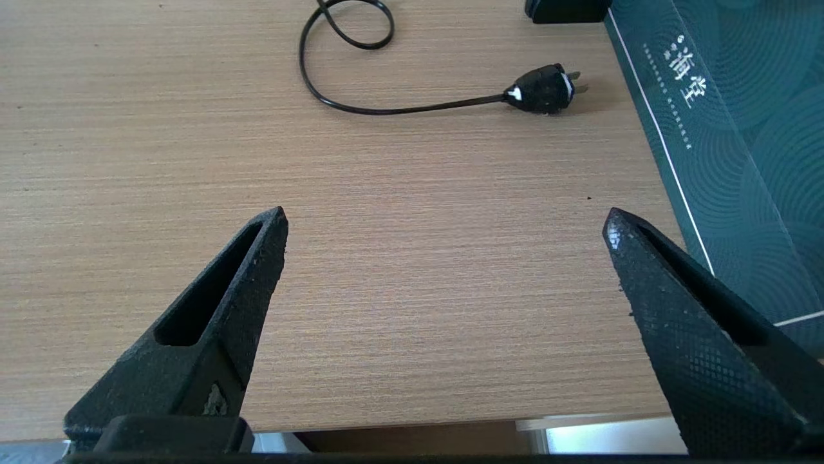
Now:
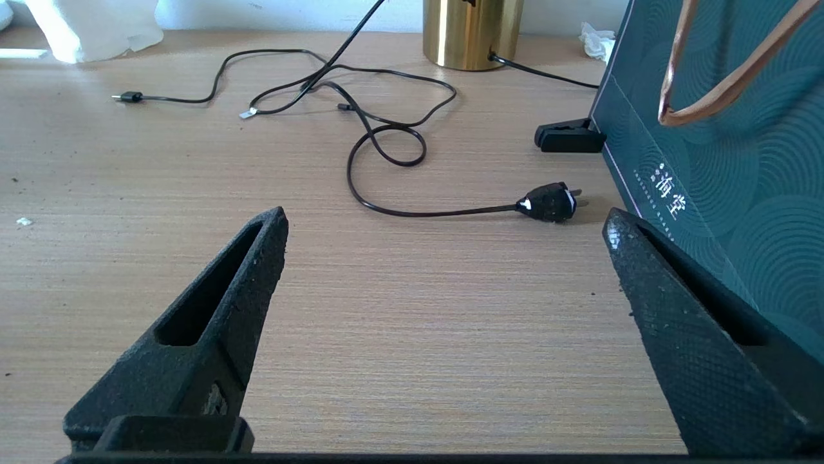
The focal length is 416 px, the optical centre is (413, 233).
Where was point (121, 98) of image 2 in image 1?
out of view
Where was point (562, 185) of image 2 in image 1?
[558, 68]
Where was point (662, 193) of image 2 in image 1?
[676, 74]
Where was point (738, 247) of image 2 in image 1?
[767, 143]
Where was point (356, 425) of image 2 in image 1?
[332, 360]
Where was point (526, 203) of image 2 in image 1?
[516, 93]
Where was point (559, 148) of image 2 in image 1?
[553, 18]
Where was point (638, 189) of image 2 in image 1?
[648, 69]
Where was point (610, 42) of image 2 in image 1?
out of view
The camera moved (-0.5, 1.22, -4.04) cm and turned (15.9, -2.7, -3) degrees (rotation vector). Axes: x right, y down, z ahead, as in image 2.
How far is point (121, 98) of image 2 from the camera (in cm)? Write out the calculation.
Same point in image 1: out of view, so can't triangulate
Estimated depth ≈ 44.8 cm
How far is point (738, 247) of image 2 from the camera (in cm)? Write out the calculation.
Same point in image 1: (767, 143)
Lens distortion: small
Without the rotation = (767, 143) rotated by (-15.9, 2.7, 3) degrees = (798, 278)
Shift in x = 798 − 738 = 60 px
Pixels from centre = 798 − 413 = 385 px
Depth = (focal length × move right − pixels from centre × move ahead) ÷ shift = (416 × (-0.5) − 385 × (-4.04)) ÷ 60 = (-208 − (-1555.4)) ÷ 60 = 1347.4 ÷ 60 = 22.5 cm
